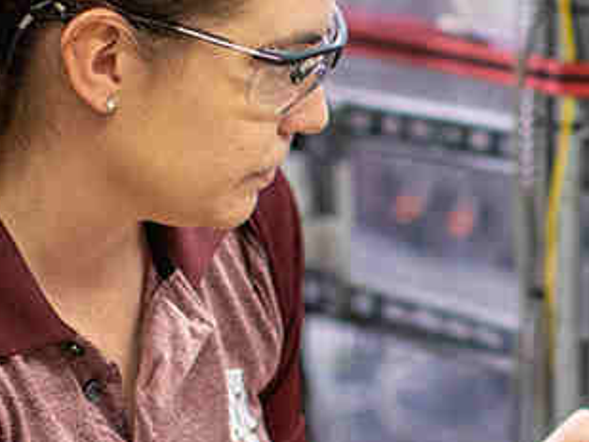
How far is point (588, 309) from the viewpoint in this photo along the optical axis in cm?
245

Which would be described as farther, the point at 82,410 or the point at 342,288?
the point at 342,288

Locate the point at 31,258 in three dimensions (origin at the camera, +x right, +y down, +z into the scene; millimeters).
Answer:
(-195, 28, 1685)

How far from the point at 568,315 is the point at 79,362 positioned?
895mm

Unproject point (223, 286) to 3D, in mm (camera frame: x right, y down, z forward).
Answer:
(-59, 55, 1885)

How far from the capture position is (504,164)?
8.96 ft

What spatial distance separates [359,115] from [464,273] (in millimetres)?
262

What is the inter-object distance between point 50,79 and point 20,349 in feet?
0.65

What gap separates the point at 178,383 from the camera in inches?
69.8

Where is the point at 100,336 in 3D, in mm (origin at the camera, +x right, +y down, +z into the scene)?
(-149, 88, 1735)

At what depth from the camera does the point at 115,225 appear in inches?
67.1

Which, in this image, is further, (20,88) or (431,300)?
(431,300)

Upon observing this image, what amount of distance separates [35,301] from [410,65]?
1.43 m

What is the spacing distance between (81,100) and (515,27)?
102 cm

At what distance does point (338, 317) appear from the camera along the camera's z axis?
3.16 meters

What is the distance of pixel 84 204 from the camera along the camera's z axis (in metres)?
1.68

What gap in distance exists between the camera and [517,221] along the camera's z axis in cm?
251

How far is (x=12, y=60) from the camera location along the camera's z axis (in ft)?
5.37

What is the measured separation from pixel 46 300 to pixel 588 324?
0.94 meters

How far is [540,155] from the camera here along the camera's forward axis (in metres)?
2.45
